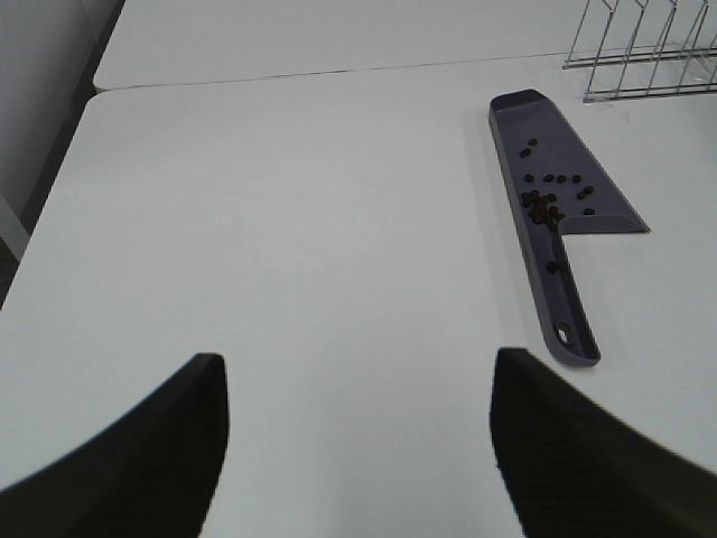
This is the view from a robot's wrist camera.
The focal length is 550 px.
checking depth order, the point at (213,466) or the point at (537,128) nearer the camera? The point at (213,466)
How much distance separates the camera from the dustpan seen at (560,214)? 19.4 inches
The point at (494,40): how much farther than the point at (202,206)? 7.3 inches
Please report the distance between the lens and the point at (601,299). 17.4 inches
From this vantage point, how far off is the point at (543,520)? 3.7 inches
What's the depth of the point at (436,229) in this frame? 19.6 inches
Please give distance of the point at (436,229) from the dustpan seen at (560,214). 4.3 inches
